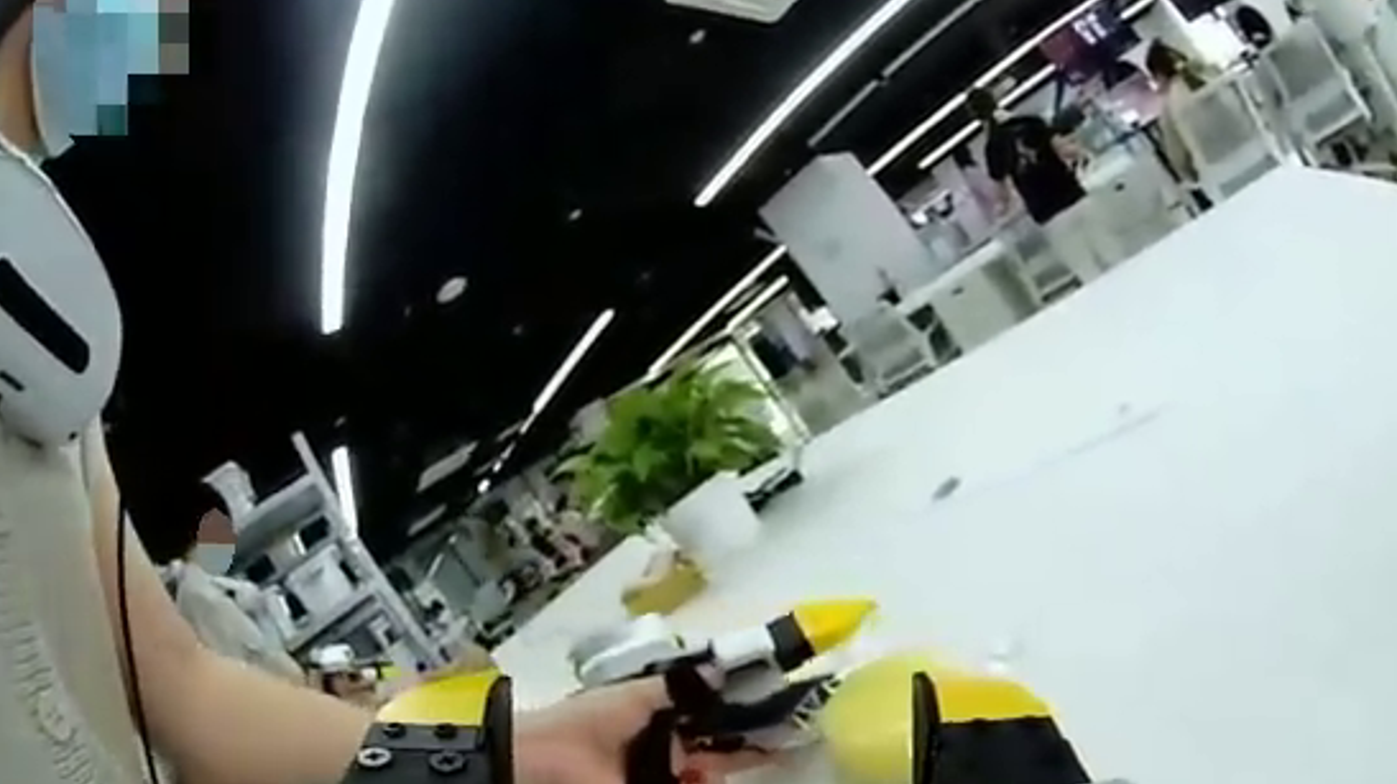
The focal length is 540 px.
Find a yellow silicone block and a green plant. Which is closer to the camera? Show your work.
Yellow silicone block: at (869, 713), depth ≈ 25.4 cm
Green plant: at (688, 427), depth ≈ 86.3 cm
Compare the depths: 25.4 < 86.3
Closer to the camera: yellow silicone block
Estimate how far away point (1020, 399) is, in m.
0.602
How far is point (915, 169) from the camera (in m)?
5.171
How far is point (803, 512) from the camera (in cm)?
84.9
